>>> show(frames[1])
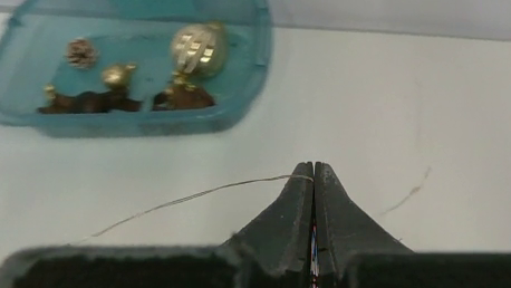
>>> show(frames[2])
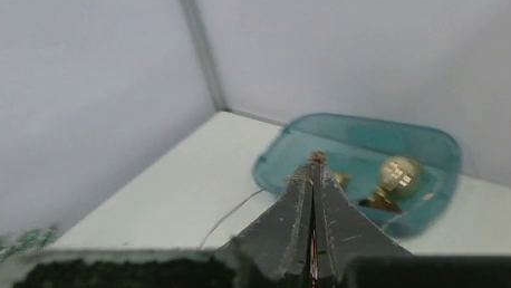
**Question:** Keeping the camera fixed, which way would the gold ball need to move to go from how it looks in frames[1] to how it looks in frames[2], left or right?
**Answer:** Right

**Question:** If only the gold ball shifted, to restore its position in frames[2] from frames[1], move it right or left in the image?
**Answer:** Right

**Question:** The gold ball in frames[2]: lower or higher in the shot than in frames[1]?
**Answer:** Lower

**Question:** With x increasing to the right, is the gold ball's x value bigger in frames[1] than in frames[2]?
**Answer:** No

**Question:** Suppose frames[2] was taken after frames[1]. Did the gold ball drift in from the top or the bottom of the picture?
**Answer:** The top

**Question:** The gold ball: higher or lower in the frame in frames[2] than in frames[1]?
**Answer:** Lower

